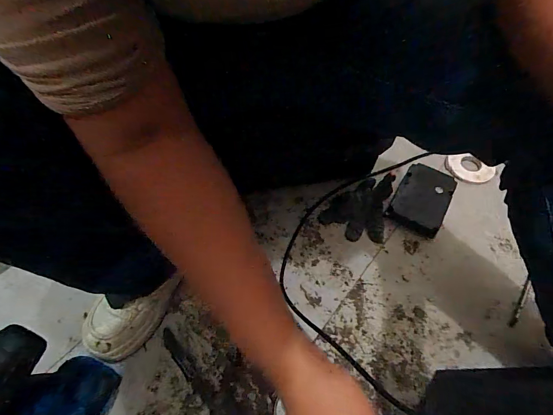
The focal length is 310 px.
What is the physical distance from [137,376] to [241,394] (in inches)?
6.21

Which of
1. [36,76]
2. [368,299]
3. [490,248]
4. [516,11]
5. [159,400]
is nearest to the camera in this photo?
[36,76]

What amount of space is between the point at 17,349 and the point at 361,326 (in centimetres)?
43.9

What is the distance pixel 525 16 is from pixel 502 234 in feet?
1.587

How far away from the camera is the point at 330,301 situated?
52.2 cm

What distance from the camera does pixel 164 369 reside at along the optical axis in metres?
0.470

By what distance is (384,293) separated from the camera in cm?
53.1

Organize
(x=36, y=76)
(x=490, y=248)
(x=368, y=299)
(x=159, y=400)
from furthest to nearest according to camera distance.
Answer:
(x=490, y=248) → (x=368, y=299) → (x=159, y=400) → (x=36, y=76)

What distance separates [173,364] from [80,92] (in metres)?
0.415

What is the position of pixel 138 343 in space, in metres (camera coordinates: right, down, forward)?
(-0.206, 0.203, 0.471)

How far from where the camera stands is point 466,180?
64.9cm

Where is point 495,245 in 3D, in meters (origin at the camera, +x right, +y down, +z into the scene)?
(0.405, 0.071, 0.582)

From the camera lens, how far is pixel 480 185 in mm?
645

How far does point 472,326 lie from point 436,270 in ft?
0.322

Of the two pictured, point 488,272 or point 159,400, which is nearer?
point 159,400

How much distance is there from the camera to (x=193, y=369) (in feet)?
1.541

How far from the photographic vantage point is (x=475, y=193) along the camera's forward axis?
632mm

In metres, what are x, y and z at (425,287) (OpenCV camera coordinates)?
(0.254, 0.136, 0.536)

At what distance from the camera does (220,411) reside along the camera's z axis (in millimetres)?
439

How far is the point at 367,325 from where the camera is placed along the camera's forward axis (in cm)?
50.4

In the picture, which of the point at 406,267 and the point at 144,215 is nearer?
the point at 144,215

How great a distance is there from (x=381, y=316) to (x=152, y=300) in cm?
36.2

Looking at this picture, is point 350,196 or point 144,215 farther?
point 350,196
